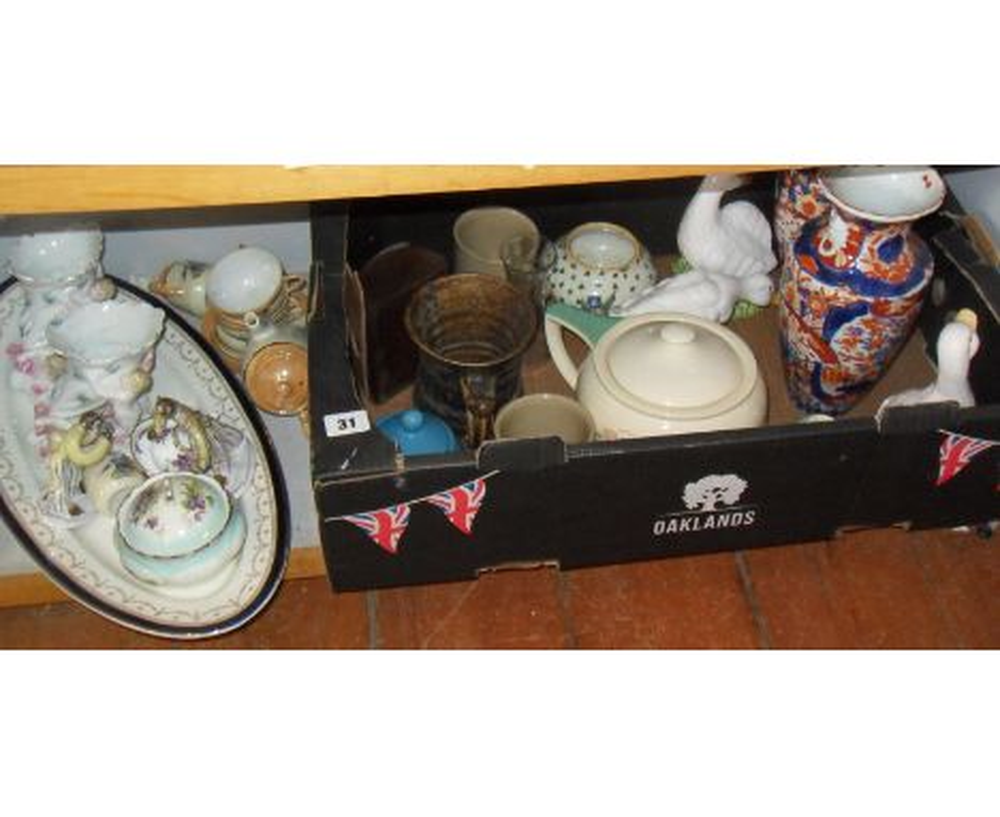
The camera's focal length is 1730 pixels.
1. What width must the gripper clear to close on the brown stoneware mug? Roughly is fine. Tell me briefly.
Approximately 0.1 metres.
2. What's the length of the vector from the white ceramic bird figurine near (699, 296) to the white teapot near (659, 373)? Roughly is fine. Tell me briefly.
Best guess: 0.2 metres.
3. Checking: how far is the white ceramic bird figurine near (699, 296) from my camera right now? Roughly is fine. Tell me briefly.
Its depth is about 1.7 metres.
